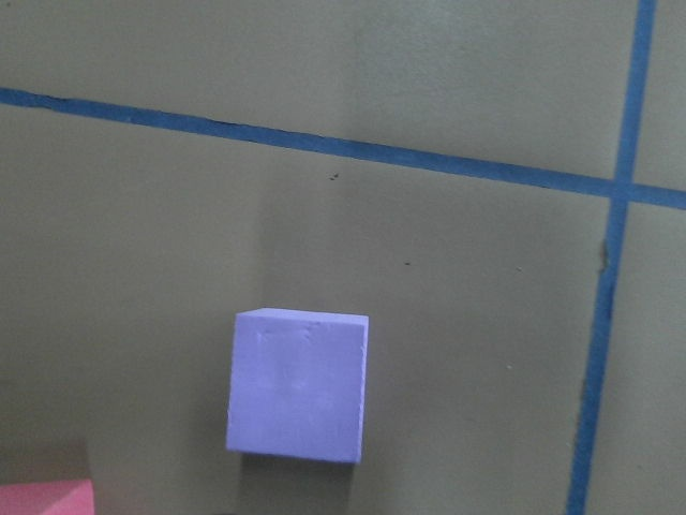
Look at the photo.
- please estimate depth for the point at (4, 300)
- 30 centimetres
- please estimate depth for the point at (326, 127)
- 29 centimetres
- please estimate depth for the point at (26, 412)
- 29 centimetres
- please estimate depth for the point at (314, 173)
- 29 centimetres
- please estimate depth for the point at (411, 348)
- 28 centimetres
